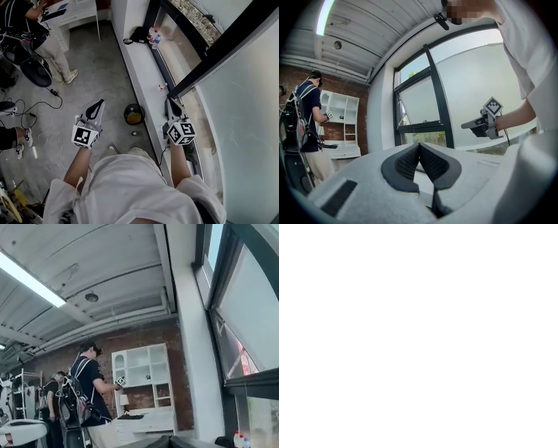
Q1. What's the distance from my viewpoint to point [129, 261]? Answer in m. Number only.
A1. 1.87

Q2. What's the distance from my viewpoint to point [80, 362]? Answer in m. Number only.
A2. 1.24

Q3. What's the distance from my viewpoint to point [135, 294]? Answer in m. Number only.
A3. 2.49

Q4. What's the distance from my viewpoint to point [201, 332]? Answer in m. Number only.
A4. 1.16

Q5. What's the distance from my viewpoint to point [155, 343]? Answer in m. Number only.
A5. 2.48

